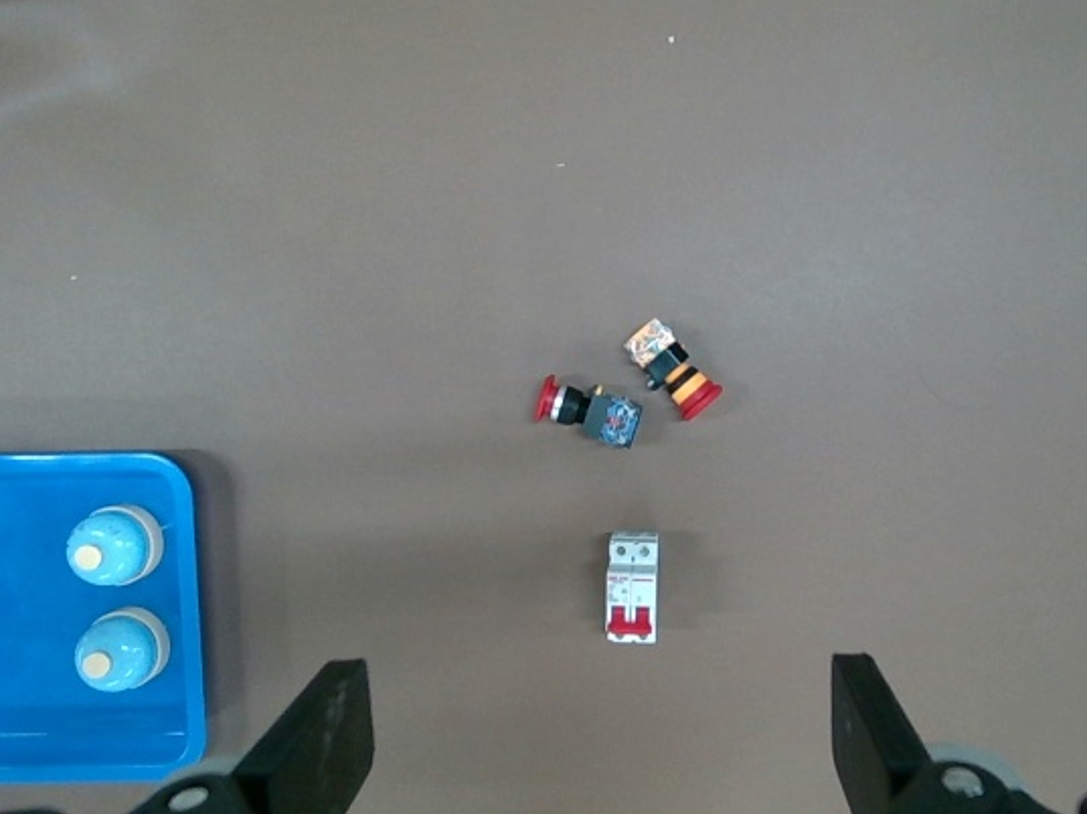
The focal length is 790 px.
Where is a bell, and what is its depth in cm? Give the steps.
Pixel: (112, 545)
Edges: (116, 505), (116, 586)
Span in pixels = 586 - 505 = 81 px
Real span ≈ 6.3 cm
Depth = focal length * real span / span in pixels = 790 * 6.3 / 81 = 61.4 cm
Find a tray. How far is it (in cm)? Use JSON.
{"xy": [41, 736], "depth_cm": 64.5}
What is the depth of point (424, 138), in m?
0.61
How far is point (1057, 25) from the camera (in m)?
0.59
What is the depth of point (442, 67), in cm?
60.6
